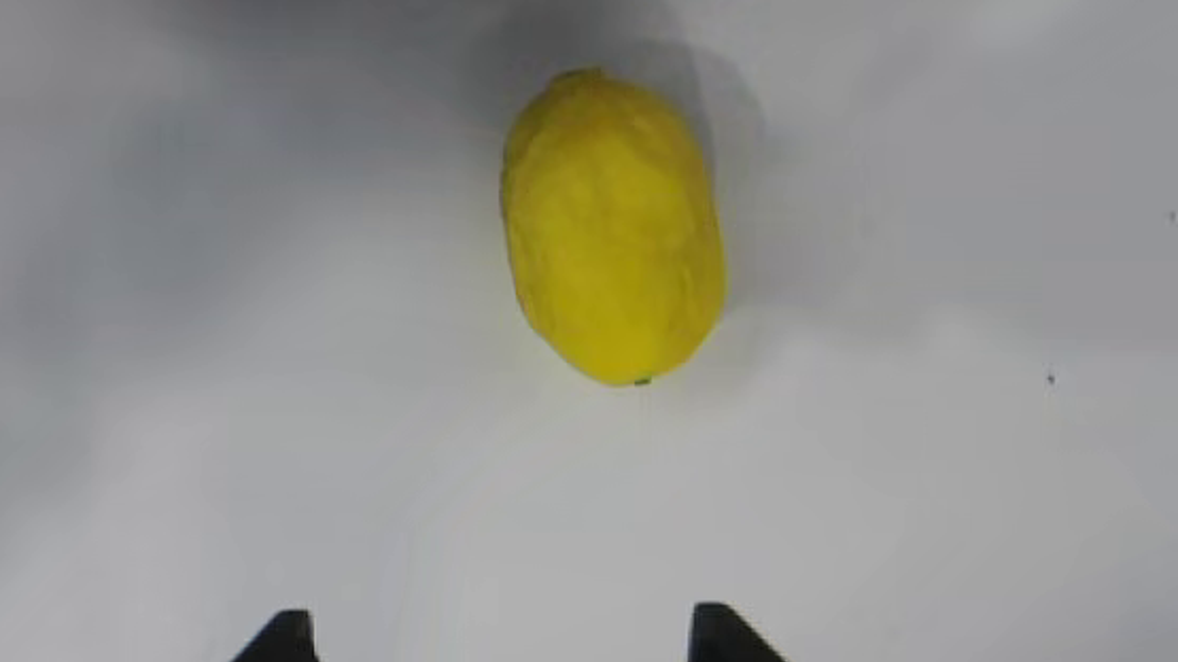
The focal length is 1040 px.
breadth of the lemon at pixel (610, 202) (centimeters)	4.7
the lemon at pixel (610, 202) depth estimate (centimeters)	22.1
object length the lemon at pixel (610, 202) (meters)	0.073
